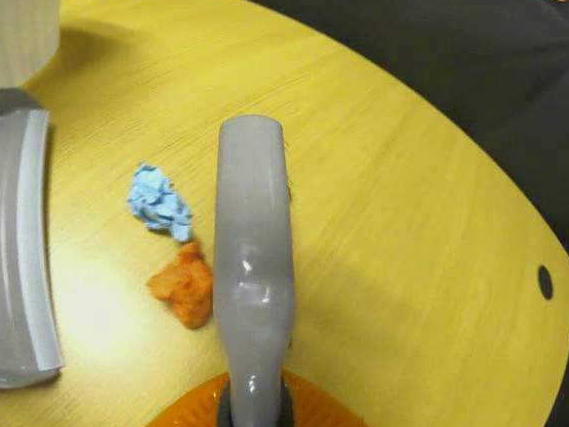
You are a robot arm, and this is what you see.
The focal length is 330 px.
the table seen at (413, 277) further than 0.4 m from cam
no
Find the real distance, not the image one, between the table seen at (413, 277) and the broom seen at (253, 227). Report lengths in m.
approx. 0.124 m
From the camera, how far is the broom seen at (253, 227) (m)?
approx. 0.123 m
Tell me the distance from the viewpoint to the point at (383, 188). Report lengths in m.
approx. 0.225 m
